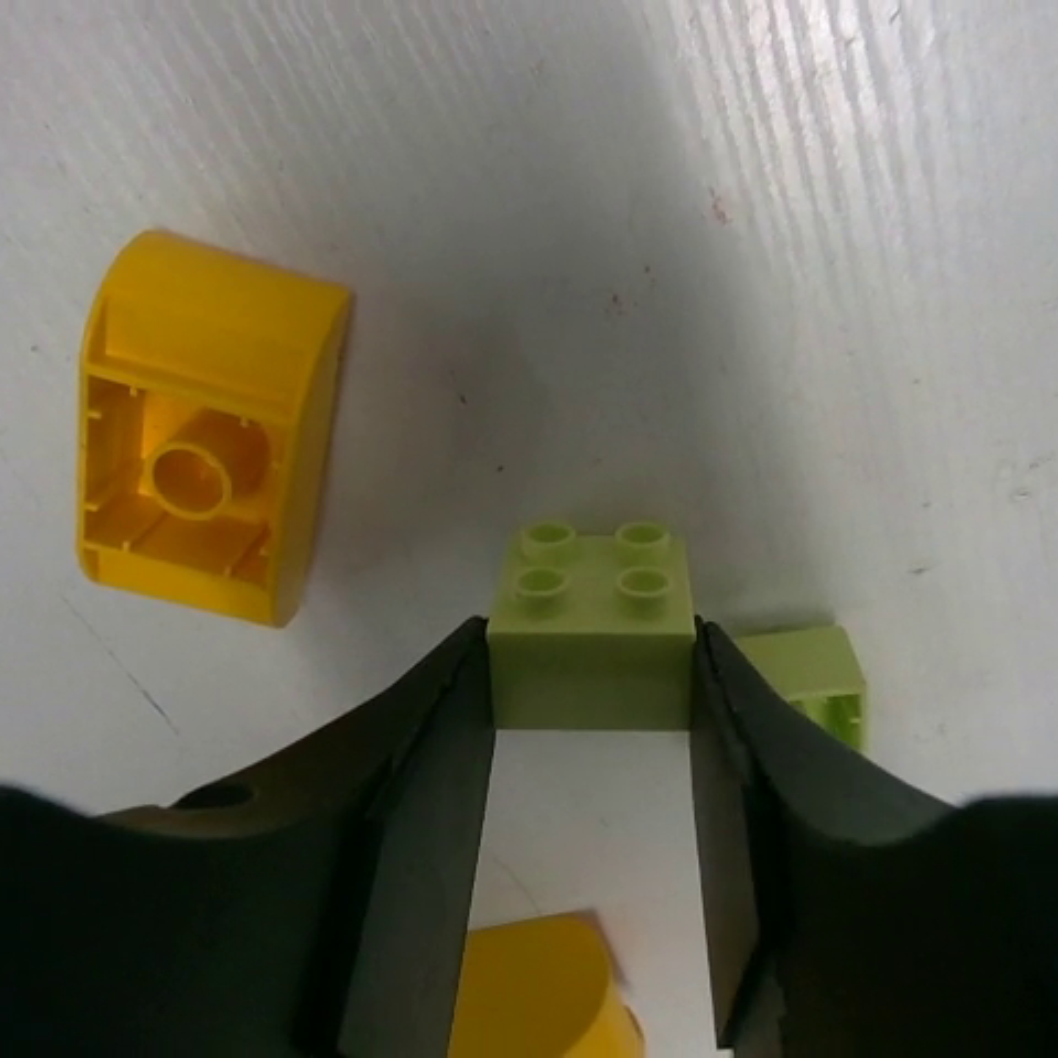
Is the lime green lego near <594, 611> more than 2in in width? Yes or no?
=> no
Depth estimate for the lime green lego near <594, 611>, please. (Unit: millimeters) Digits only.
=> 138
